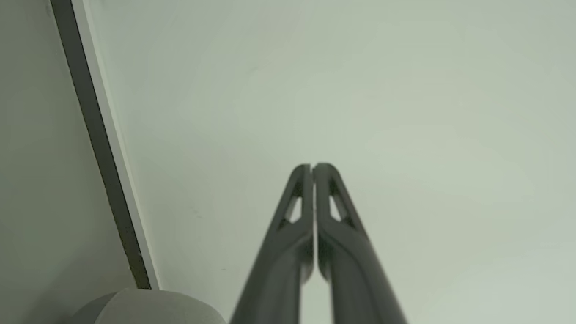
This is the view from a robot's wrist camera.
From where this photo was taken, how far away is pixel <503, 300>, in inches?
37.9 inches
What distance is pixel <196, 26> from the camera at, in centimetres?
66.7 centimetres
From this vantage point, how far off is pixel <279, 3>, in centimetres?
63.3 centimetres
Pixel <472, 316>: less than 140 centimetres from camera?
Yes
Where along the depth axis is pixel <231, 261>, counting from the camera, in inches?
38.2 inches
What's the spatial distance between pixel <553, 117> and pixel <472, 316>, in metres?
0.619 metres
